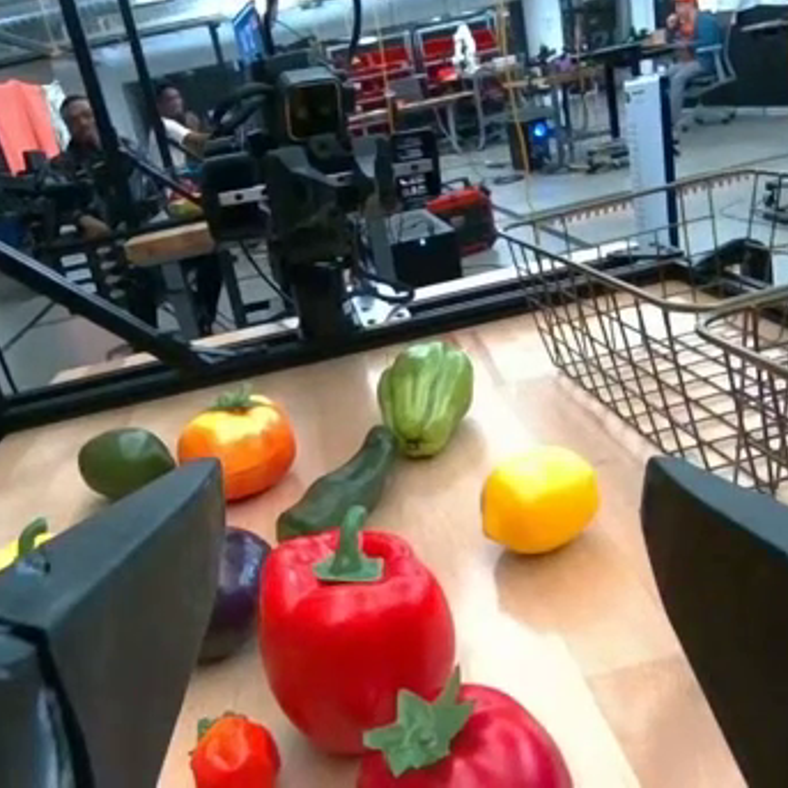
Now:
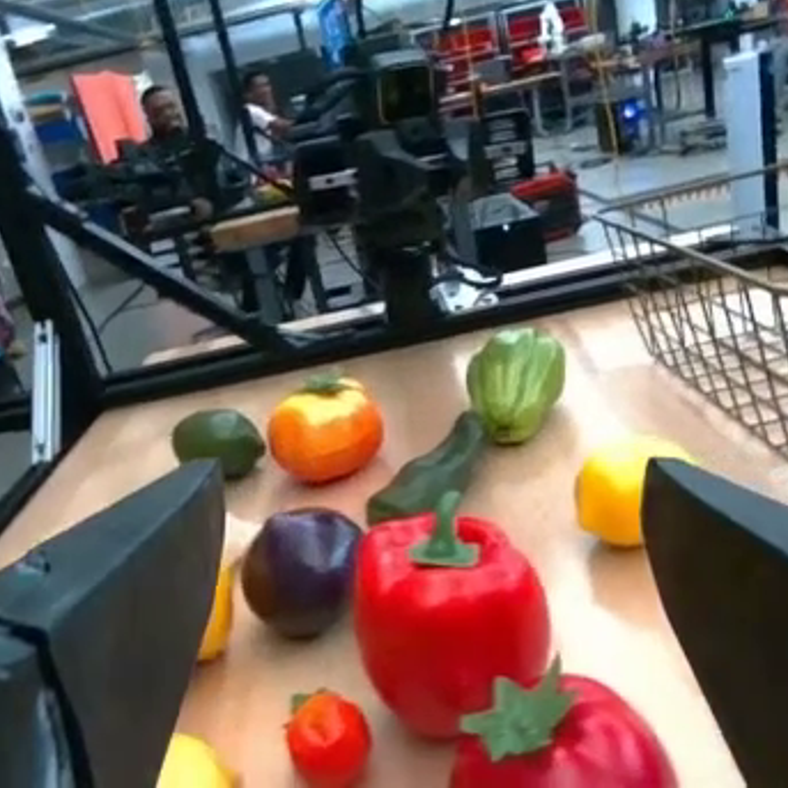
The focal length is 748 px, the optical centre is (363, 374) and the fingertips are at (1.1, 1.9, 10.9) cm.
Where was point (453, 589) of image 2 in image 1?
[358, 604]
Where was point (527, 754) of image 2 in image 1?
[427, 767]
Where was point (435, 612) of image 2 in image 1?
[339, 628]
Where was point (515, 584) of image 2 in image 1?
[419, 597]
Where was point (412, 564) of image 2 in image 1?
[317, 580]
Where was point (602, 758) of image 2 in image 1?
[499, 766]
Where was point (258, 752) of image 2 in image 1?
[164, 781]
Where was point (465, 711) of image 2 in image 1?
[368, 726]
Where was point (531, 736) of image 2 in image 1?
[432, 748]
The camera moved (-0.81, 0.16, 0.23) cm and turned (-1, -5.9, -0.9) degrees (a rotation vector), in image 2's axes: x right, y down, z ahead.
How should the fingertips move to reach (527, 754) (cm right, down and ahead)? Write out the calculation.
Same point in image 1: (427, 767)
Lens distortion: small
Corrected for the turn = (427, 767) rotated by (1, 5.9, 0.9) degrees = (498, 757)
Parallax in x = 498 − 527 = -29 px
Pixels from centre = 498 − 363 = 135 px
Depth = (focal length × move right − pixels from centre × move ahead) / parallax = (748 × (-0.81) − 135 × 0.23) / (-29) = (-605.88 − 31.05) / (-29) = -636.93 / (-29) = 22.0 cm
Right of the camera = (x − centre x) × depth / focal length = (527 − 363) × 22.0 / 748 = 4.8 cm
Down from the camera = (y − centre y) × depth / focal length = (754 − 374) × 22.0 / 748 = 11.2 cm
Offset = (right, down, depth) − fingertips = (4.8, 11.2, 22.0) − (1.1, 1.9, 10.9) = (3.7, 9.3, 11.1) cm
Between the fingers? no
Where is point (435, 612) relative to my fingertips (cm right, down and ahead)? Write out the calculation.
Same point in image 1: (339, 628)
Lens distortion: small
Corrected for the turn = (339, 628) rotated by (1, 5.9, 0.9) degrees = (412, 614)
Parallax in x = 412 − 435 = -23 px
Pixels from centre = 412 − 363 = 49 px
Depth = (focal length × move right − pixels from centre × move ahead) / parallax = (748 × (-0.81) − 49 × 0.23) / (-23) = (-605.88 − 11.27) / (-23) = -617.15 / (-23) = 26.8 cm
Right of the camera = (x − centre x) × depth / focal length = (435 − 363) × 26.8 / 748 = 2.6 cm
Down from the camera = (y − centre y) × depth / focal length = (612 − 374) × 26.8 / 748 = 8.5 cm
Offset = (right, down, depth) − fingertips = (2.6, 8.5, 26.8) − (1.1, 1.9, 10.9) = (1.5, 6.6, 15.9) cm
Between the fingers? no
